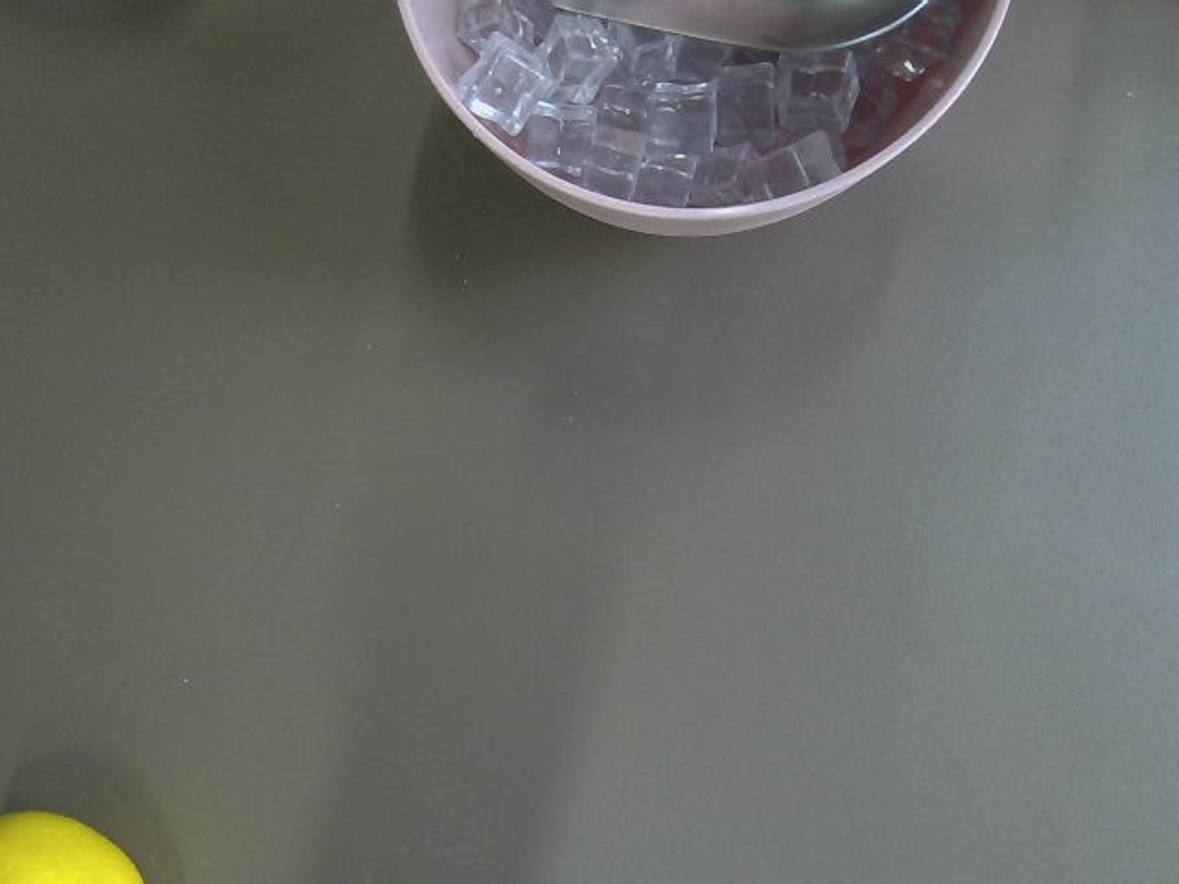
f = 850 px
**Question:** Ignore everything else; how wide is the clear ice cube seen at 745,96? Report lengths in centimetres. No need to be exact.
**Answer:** 2

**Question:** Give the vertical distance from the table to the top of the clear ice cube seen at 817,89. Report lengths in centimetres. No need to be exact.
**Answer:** 7

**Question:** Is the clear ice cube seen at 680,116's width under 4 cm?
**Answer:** Yes.

